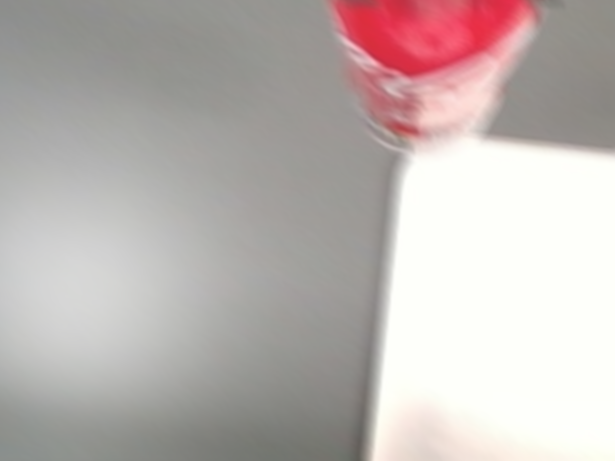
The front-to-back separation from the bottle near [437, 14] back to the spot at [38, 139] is 41.1 cm.
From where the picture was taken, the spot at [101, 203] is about 57.6 cm away.
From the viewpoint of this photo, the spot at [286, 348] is 55.3 cm away.
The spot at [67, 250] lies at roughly 57.5 cm from the camera.
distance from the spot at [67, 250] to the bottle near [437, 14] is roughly 44.3 cm
